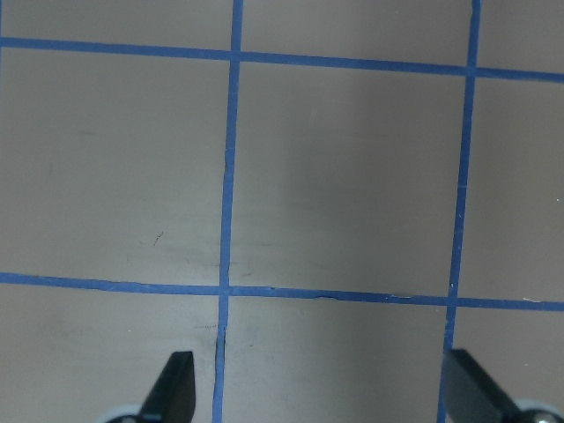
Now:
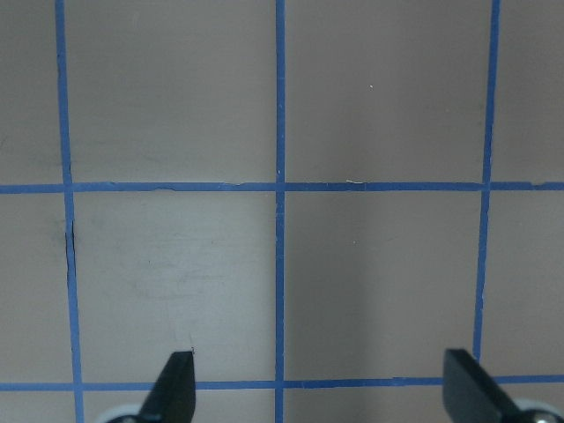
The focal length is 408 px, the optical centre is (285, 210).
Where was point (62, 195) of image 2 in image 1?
[216, 298]
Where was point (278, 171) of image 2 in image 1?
[451, 284]
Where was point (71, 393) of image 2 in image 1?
out of view
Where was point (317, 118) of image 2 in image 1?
[497, 231]
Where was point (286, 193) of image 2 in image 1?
[458, 308]
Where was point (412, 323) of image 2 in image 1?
out of view
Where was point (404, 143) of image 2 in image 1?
out of view
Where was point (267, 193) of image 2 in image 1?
[438, 307]
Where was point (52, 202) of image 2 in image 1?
[205, 305]
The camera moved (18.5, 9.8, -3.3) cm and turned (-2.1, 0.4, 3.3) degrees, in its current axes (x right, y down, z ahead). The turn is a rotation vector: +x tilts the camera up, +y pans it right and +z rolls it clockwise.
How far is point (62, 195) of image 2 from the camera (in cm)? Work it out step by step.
In image 1: (216, 298)
Lens distortion: small
With the camera's turn undone = (216, 298) rotated by (2.1, -0.4, -3.3) degrees = (218, 286)
Parallax in x = 218 - 62 = 156 px
Pixels from centre = 218 - 285 = -67 px
Depth = (focal length * move right - pixels from centre * move ahead) / parallax = (408 * 18.5 - (-67) * (-3.3)) / 156 = (7548 - 221.1) / 156 = 7326.9 / 156 = 47.0 cm
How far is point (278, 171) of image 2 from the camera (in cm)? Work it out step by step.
In image 1: (451, 284)
Lens distortion: small
With the camera's turn undone = (451, 284) rotated by (2.1, -0.4, -3.3) degrees = (450, 259)
Parallax in x = 450 - 278 = 172 px
Pixels from centre = 450 - 285 = 165 px
Depth = (focal length * move right - pixels from centre * move ahead) / parallax = (408 * 18.5 - 165 * (-3.3)) / 172 = (7548 - (-544.5)) / 172 = 8092.5 / 172 = 47.0 cm
